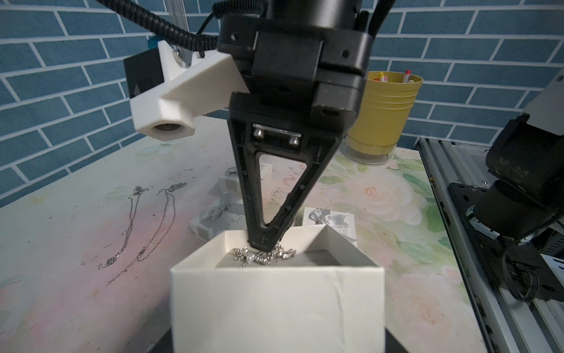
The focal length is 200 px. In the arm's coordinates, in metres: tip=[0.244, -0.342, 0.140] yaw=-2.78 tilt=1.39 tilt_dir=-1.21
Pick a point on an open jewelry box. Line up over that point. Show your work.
Open jewelry box: pixel (275, 302)
Where the gripper would land: below the picture
Gap right in the picture ≈ 0.000 m
Gap up in the picture ≈ -0.019 m (as if seen from straight overhead; perspective puts the point's pixel above the landing spot)
Picture right, in the arm's axes = (cos(yaw), sin(yaw)) = (cos(-2.78), sin(-2.78)) = (-0.935, -0.354)
Picture up, in the arm's axes = (-sin(yaw), cos(yaw)) = (0.354, -0.935)
Move = gap right × picture right + gap up × picture up = 0.000 × (-0.935, -0.354) + (-0.019) × (0.354, -0.935) = (-0.007, 0.018) m
Target = tip + move = (0.244, -0.342) + (-0.007, 0.018) = (0.237, -0.324) m
Distance to move = √((-0.007)² + 0.018²) = 0.019 m
Lined up before the move (within 0.02 m)? 0.019 < 0.02, so yes
